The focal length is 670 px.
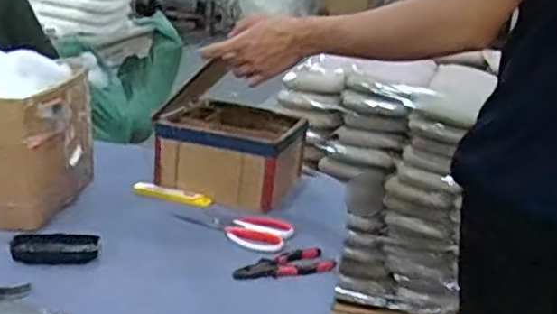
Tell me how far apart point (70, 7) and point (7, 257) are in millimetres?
1908

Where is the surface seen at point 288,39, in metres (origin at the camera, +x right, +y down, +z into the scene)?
(0.016, -0.184, 1.050)

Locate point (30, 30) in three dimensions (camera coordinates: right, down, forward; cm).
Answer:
(-80.5, -41.3, 224.4)

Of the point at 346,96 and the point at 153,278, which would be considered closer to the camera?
the point at 153,278

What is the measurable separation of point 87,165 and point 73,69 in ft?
0.549

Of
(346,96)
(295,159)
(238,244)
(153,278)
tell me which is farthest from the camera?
(346,96)

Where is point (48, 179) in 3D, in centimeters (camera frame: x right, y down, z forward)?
(-33.2, 3.2, 99.6)

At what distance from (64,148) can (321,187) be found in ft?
1.544

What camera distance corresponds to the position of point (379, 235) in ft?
6.736

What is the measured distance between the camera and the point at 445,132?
182.0cm

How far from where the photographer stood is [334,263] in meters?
0.984

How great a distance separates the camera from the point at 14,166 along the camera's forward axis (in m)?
0.951

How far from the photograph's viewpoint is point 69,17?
259.4 cm

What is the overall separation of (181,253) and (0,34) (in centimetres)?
157.7

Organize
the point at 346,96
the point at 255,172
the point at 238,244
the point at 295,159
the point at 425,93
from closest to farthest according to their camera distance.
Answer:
the point at 238,244
the point at 255,172
the point at 295,159
the point at 425,93
the point at 346,96

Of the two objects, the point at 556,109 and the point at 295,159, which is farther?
the point at 295,159

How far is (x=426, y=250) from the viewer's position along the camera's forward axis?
6.377 ft

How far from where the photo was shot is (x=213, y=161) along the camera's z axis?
1.132 metres

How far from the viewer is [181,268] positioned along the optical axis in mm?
896

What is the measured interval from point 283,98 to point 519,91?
1.109 meters

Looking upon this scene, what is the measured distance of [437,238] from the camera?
1.909 m

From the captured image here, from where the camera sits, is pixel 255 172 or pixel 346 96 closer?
pixel 255 172

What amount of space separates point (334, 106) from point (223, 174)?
963mm
